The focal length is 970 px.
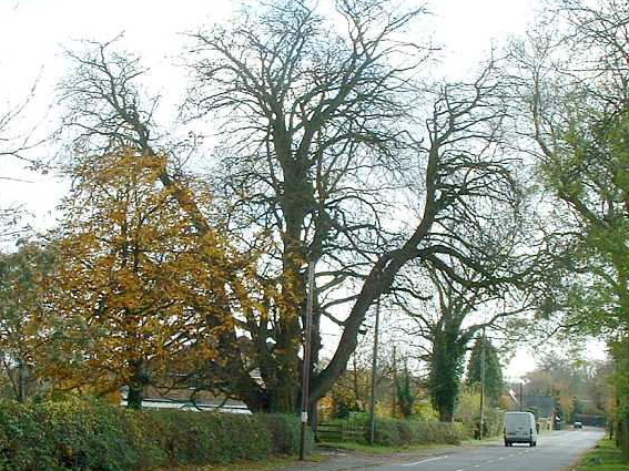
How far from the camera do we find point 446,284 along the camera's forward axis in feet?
120

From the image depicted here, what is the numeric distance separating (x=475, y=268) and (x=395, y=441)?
24.0 meters

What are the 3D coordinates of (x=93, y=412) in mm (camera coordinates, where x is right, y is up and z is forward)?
(-5168, -4155, 22578)

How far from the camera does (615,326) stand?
19448 millimetres

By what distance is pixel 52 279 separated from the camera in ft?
79.9

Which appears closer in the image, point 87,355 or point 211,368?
point 87,355

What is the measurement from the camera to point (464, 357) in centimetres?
6518

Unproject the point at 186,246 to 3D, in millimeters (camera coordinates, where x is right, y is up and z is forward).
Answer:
(-3645, -317, 27583)

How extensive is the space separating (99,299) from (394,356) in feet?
133

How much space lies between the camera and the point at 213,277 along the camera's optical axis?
28247 mm

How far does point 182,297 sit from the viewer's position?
88.4 feet

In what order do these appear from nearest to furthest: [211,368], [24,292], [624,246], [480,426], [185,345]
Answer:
[624,246] → [24,292] → [185,345] → [211,368] → [480,426]

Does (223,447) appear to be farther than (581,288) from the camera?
Yes

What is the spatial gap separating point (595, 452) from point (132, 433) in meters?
32.7

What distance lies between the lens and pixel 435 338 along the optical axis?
56868mm

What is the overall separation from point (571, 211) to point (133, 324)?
1224 cm

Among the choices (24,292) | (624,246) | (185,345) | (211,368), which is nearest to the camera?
(624,246)

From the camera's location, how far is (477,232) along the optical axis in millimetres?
33539

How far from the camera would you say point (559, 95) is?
79.8 ft

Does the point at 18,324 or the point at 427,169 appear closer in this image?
the point at 18,324

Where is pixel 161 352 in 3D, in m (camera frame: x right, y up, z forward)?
(-4.15, -3.19, 26.18)

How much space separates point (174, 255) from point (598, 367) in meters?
24.1

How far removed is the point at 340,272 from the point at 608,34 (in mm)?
18004
